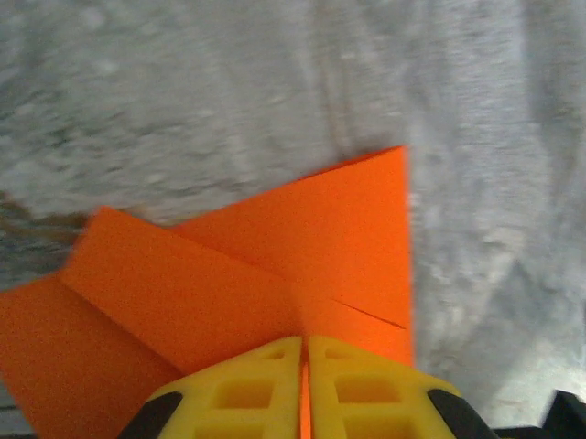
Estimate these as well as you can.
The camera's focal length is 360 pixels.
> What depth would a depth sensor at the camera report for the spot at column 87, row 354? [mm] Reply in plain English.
The spot at column 87, row 354 has a depth from the camera of 61 mm.
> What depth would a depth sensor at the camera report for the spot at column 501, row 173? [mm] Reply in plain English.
The spot at column 501, row 173 has a depth from the camera of 147 mm.
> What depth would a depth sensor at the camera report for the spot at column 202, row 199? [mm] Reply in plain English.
The spot at column 202, row 199 has a depth from the camera of 71 mm.
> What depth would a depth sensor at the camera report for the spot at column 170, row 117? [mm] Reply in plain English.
The spot at column 170, row 117 has a depth from the camera of 64 mm.
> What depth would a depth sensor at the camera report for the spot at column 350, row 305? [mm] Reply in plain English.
The spot at column 350, row 305 has a depth from the camera of 101 mm.
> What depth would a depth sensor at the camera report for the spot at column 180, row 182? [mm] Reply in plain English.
The spot at column 180, row 182 has a depth from the camera of 68 mm.
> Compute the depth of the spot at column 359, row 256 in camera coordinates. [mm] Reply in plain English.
The spot at column 359, row 256 lies at roughly 100 mm from the camera.
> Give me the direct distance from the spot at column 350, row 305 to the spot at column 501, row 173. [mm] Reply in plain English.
The straight-line distance between the spot at column 350, row 305 and the spot at column 501, row 173 is 93 mm.
